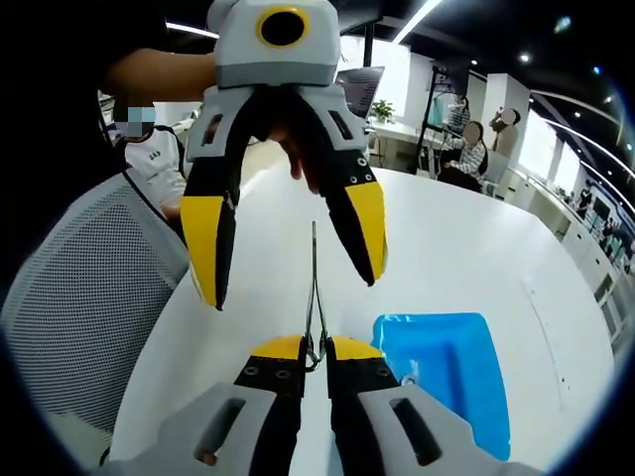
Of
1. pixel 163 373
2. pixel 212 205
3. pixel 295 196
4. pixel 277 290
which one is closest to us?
pixel 212 205

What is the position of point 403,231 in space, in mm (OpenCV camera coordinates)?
(150, -20, 350)

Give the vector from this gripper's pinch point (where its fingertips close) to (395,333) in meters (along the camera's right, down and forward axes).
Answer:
(0.064, 0.019, 0.040)

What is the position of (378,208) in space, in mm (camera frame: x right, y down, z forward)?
(30, -17, 100)

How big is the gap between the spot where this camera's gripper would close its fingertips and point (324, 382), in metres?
0.069

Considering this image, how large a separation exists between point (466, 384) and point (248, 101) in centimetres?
29.6

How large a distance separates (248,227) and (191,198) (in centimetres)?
25.0

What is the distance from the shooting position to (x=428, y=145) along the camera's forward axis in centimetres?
168.9

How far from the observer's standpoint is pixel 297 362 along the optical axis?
0.078 meters

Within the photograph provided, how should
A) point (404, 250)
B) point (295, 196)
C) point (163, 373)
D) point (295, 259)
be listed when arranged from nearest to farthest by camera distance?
point (163, 373) < point (295, 259) < point (404, 250) < point (295, 196)

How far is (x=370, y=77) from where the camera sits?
1.885 ft

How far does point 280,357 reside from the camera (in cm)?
8.1

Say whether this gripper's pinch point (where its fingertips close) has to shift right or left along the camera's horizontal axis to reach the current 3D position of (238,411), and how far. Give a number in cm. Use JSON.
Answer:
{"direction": "left", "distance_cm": 2.9}

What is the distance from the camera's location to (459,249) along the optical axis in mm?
323

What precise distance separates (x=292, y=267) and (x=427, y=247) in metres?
0.224

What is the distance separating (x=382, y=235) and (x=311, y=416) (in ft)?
0.510

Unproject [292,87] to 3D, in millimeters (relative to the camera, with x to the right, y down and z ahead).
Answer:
(-17, -99, 106)

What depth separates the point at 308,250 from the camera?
29.4 centimetres

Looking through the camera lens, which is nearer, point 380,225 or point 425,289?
point 380,225

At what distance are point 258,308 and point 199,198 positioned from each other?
159mm

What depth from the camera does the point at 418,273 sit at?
272 millimetres

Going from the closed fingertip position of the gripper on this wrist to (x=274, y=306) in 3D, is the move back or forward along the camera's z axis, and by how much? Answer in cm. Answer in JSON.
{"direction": "forward", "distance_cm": 9.2}

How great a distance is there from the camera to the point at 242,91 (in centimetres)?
9.6

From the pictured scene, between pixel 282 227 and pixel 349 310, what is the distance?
176 millimetres

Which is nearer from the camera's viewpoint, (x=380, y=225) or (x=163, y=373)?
(x=380, y=225)

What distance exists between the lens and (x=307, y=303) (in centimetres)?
22.4
